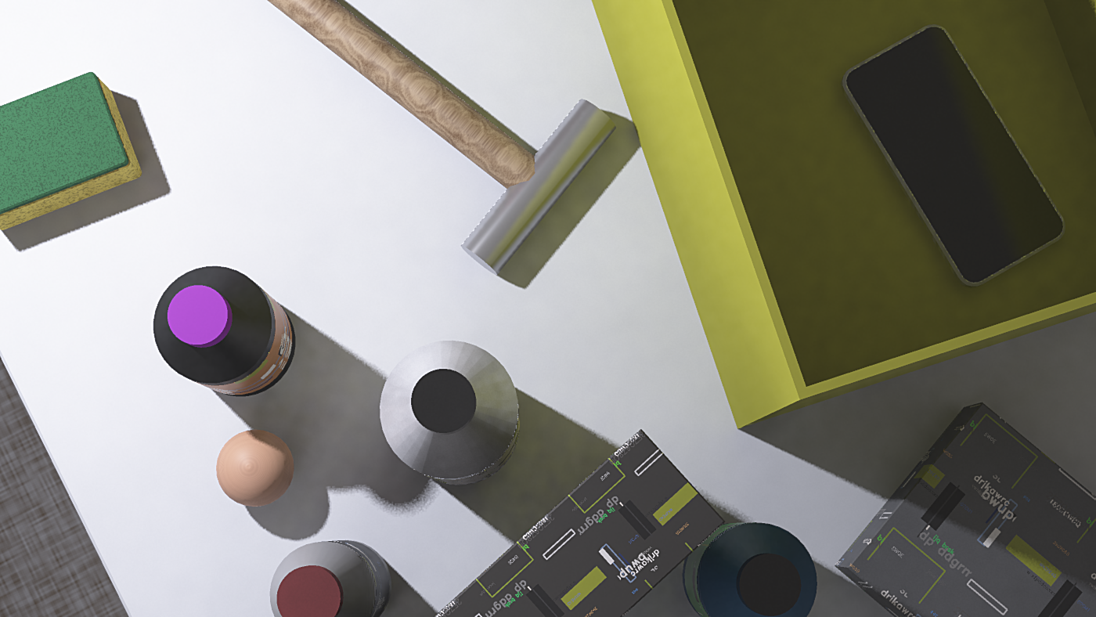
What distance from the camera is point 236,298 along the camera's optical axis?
844 mm

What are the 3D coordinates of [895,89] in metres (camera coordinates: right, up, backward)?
(0.203, 0.128, -0.959)

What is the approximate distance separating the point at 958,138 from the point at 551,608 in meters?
0.397

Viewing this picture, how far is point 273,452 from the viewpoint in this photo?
0.902m

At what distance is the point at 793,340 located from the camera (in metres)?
0.947

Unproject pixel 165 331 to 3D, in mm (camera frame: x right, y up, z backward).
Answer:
(-197, -12, -846)

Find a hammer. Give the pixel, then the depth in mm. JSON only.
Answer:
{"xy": [465, 129], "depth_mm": 939}

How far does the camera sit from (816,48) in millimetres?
970

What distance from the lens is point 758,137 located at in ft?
3.159

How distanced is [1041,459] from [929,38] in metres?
0.253

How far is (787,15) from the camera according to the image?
3.192ft

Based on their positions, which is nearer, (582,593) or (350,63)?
(582,593)

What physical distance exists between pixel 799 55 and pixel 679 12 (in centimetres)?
7.5

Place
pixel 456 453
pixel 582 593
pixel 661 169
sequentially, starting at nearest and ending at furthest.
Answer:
pixel 582 593, pixel 456 453, pixel 661 169

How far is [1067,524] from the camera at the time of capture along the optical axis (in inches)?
35.36

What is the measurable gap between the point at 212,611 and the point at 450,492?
0.490 feet

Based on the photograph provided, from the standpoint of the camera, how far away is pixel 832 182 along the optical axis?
0.960 metres

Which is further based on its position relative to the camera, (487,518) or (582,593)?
(487,518)

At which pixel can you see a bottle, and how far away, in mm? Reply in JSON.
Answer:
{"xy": [331, 582], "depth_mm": 773}
